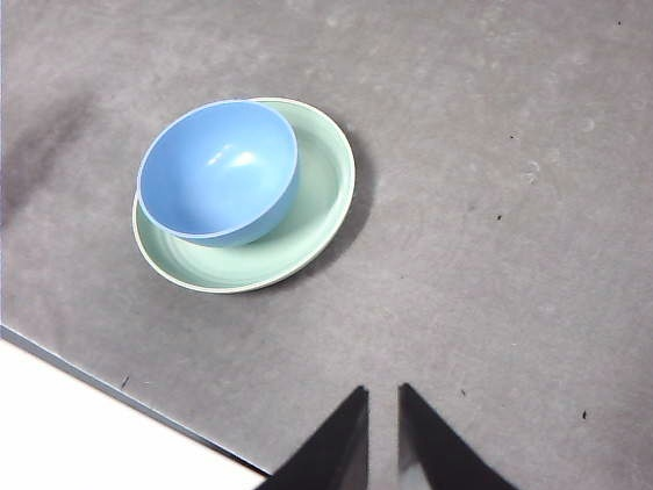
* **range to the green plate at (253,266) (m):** 0.435
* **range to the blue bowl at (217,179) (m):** 0.471
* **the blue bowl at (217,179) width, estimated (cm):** 13.4
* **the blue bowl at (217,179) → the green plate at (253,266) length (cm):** 9.6
